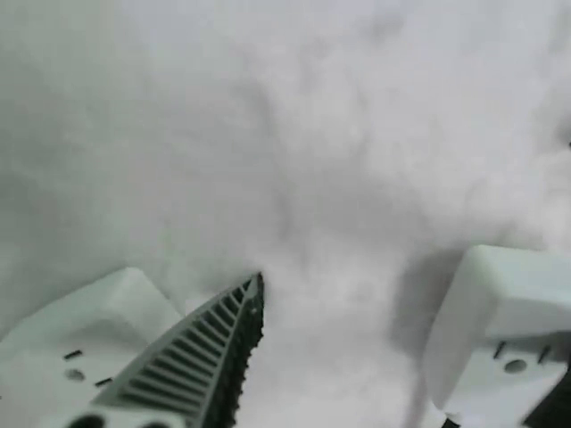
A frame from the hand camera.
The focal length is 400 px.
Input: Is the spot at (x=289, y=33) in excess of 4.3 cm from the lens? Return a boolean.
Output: true
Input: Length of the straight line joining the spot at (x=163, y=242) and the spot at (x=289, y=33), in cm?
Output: 6.5 cm
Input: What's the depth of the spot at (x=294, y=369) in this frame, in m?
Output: 0.141 m
